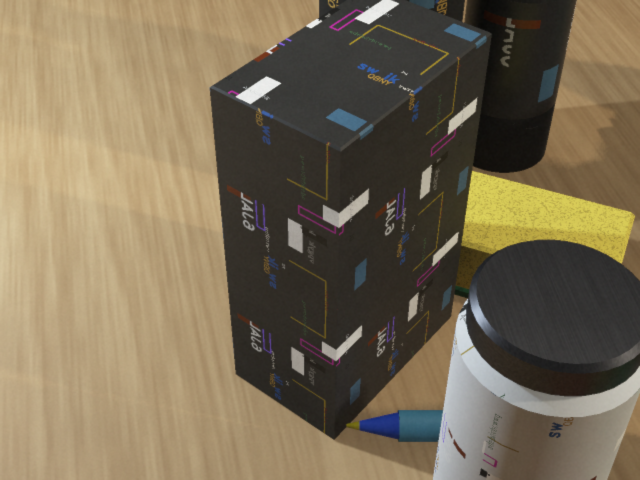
Prompt: What's the depth of the spot at pixel <482, 191> in this frame? Answer in mm. Just the number.
Response: 507

Prompt: quick q: the spot at pixel <330, 210> under 170 mm from the cam? Yes or no?
Response: No.

Prompt: Which object lies further away from the lens, the box at <346, 199> or the spot at pixel <212, 351>?
Response: spot at pixel <212, 351>

